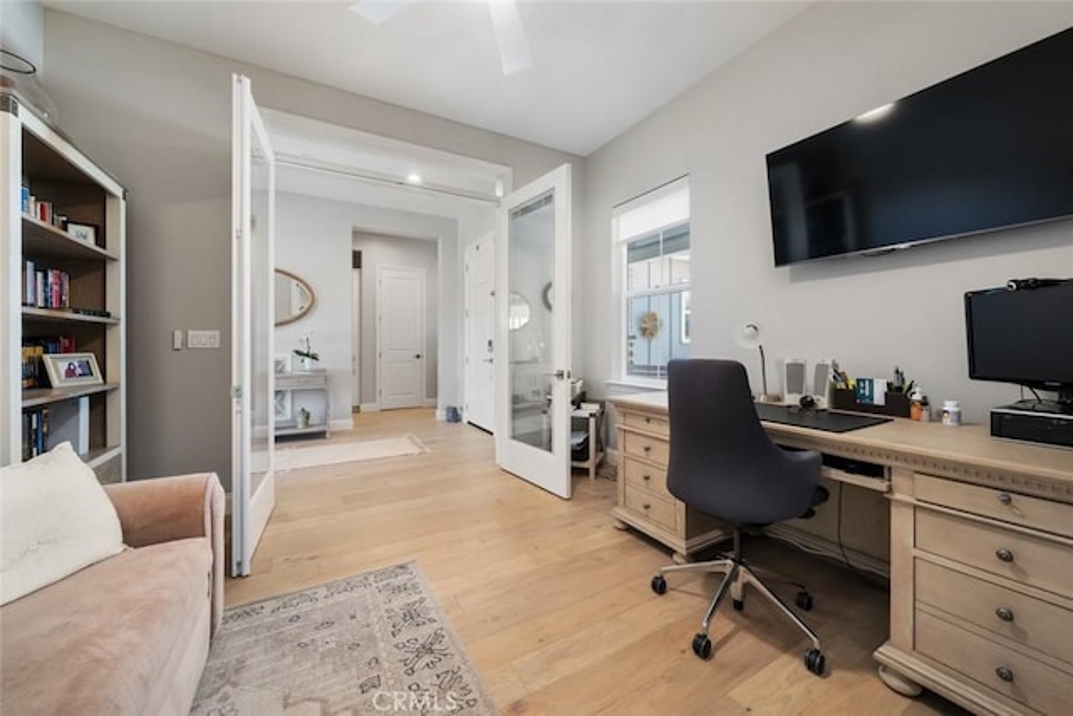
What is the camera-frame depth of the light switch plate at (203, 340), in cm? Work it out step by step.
Edge pixels: (186, 339), (220, 339)
Actual size across the view ≈ 21.3 cm
Size in the image = 220 − 186 = 34 px
Focal length ≈ 410 px
Depth = focal length × actual size / size in the image = 410 × 21.3 / 34 = 256.9 cm
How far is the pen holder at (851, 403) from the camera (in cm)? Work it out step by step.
Edge pixels: (831, 396), (910, 405)
Actual size across the view ≈ 35.8 cm
Size in the image = √((910 − 831)² + (405 − 396)²) = 80 px
Depth = focal length × actual size / size in the image = 410 × 35.8 / 80 = 183.5 cm
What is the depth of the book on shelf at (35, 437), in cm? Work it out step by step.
Edge pixels: (34, 408), (34, 457)
Actual size across the view ≈ 21.0 cm
Size in the image = 457 − 408 = 49 px
Depth = focal length × actual size / size in the image = 410 × 21.0 / 49 = 175.7 cm
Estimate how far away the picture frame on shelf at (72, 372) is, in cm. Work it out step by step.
Edge pixels: (46, 372), (99, 367)
Actual size across the view ≈ 25.9 cm
Size in the image = √((99 − 46)² + (372 − 367)²) = 53 px
Depth = focal length × actual size / size in the image = 410 × 25.9 / 53 = 200.4 cm
